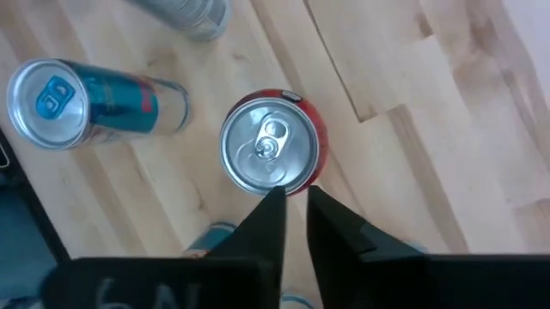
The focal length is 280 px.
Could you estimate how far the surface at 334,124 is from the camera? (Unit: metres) 0.260
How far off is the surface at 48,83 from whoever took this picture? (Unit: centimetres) 15.4
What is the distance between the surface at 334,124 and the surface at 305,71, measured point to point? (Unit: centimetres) 5.5
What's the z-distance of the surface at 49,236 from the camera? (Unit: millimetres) 327
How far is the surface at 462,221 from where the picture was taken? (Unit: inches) 10.0
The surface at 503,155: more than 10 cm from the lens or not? Yep.
